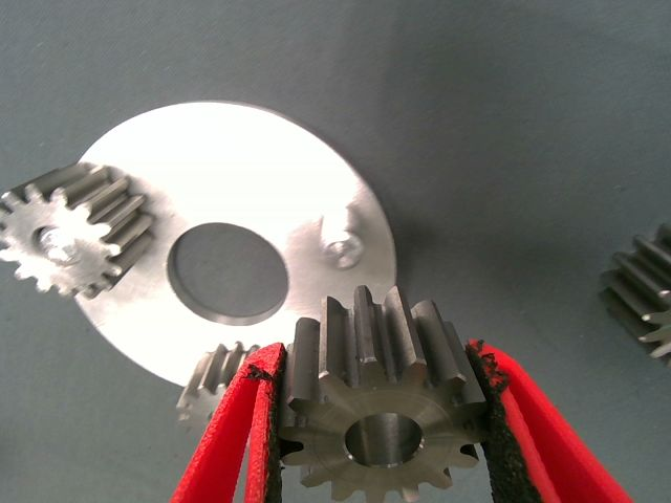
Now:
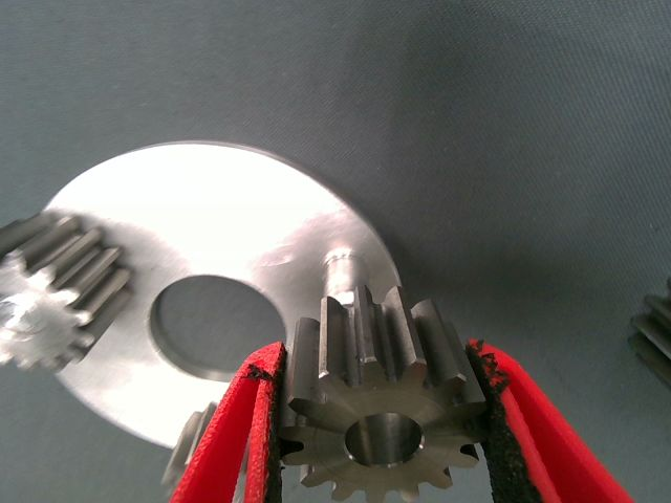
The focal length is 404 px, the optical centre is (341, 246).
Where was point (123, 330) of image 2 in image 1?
[144, 273]
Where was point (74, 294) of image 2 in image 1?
[107, 228]
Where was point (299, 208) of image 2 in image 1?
[301, 162]
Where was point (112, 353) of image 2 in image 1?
[134, 294]
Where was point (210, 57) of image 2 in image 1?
[225, 26]
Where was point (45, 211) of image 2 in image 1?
[80, 161]
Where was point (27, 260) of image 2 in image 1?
[68, 197]
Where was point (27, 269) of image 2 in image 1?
[68, 205]
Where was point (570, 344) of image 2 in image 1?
[546, 297]
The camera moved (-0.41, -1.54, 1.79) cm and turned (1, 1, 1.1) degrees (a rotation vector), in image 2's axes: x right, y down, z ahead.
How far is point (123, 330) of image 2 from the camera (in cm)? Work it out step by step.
In image 1: (144, 273)
Lens distortion: small
Corrected for the turn = (144, 273) rotated by (-1, -1, -1.1) degrees = (136, 284)
Disparity in y = 284 - 330 = -46 px
Pixels from centre = 284 - 246 = 38 px
Depth = (focal length * move down - pixels from centre * move ahead) / disparity = (404 * (-1.54) - 38 * 1.79) / (-46) = (-622.16 - 68.02) / (-46) = -690.18 / (-46) = 15.0 cm
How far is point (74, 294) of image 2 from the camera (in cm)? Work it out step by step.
In image 1: (107, 228)
Lens distortion: small
Corrected for the turn = (107, 228) rotated by (-1, -1, -1.1) degrees = (97, 240)
Disparity in y = 240 - 294 = -54 px
Pixels from centre = 240 - 246 = -6 px
Depth = (focal length * move down - pixels from centre * move ahead) / disparity = (404 * (-1.54) - (-6) * 1.79) / (-54) = (-622.16 - (-10.74)) / (-54) = -611.42 / (-54) = 11.3 cm
